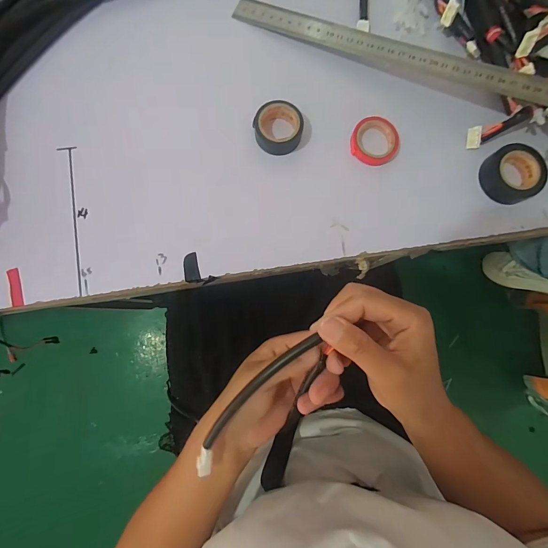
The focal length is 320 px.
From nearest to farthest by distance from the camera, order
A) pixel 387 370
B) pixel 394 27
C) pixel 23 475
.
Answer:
1. pixel 387 370
2. pixel 394 27
3. pixel 23 475

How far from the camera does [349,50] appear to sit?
0.993 feet

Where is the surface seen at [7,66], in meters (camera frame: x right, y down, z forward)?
(-0.244, -0.191, 0.290)

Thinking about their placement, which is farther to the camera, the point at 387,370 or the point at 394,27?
the point at 394,27

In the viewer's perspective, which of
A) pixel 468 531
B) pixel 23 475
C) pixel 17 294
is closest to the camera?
pixel 468 531

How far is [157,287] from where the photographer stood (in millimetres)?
283

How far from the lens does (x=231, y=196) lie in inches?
17.32

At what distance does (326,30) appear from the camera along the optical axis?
30.4cm

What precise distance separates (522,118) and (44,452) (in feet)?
6.326

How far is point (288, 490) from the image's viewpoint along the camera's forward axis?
0.281 metres

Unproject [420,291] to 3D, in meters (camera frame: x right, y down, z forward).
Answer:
(0.516, 0.062, 1.108)

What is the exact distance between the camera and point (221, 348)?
0.485 meters

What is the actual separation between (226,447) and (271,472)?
11.1 cm

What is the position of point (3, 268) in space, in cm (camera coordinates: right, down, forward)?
(-23.8, -0.5, 27.9)

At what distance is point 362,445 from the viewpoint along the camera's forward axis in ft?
1.254

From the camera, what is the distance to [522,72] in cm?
28.1

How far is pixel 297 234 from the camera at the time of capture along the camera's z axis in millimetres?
460

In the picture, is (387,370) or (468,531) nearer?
(387,370)

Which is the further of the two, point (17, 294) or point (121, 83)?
point (121, 83)

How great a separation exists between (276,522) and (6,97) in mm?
442

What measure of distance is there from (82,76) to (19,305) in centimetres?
23.4

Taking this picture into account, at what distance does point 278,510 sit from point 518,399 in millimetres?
1156

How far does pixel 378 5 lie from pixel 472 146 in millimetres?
176
